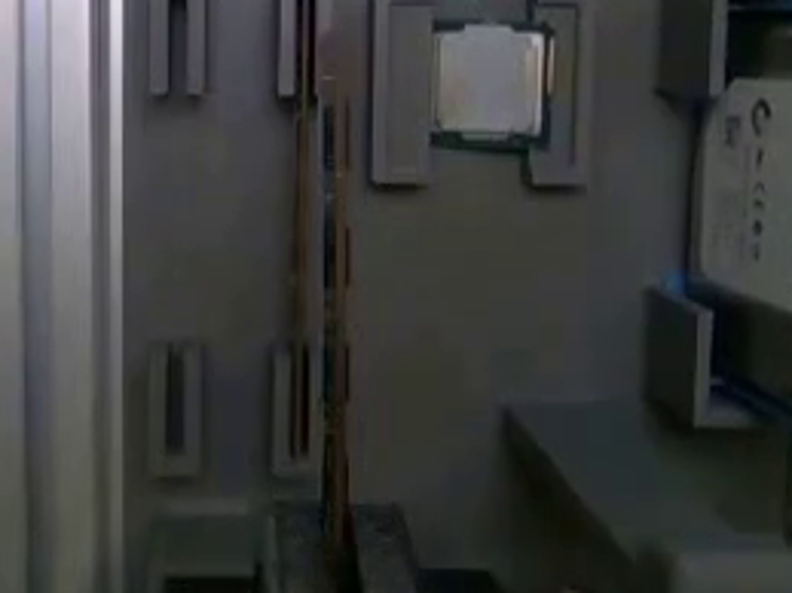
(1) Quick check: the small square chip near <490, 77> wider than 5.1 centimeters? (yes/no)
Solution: No
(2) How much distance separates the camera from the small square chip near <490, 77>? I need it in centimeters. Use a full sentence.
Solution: Measured from the camera, the small square chip near <490, 77> is 35.1 centimeters away.
